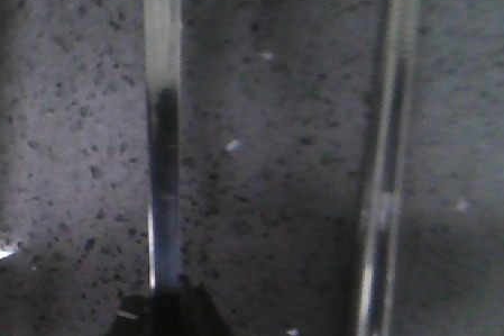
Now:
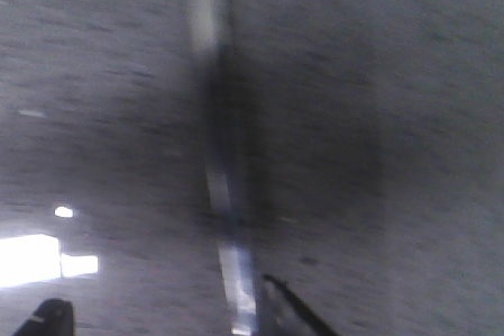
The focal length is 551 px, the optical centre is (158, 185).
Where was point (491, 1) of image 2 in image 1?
out of view
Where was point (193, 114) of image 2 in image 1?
out of view
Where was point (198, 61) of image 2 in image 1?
out of view
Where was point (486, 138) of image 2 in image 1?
out of view
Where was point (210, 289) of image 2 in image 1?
out of view
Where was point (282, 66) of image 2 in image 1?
out of view
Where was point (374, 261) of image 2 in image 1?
out of view
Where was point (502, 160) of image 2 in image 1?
out of view
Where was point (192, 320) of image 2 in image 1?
out of view
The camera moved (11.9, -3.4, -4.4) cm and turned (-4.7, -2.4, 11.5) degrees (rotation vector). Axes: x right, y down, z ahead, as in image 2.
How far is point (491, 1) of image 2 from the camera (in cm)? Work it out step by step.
Same point in image 1: out of view, so can't triangulate
Estimated depth ≈ 18.8 cm
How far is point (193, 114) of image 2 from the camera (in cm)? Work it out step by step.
Same point in image 1: out of view, so can't triangulate
Estimated depth ≈ 18.8 cm
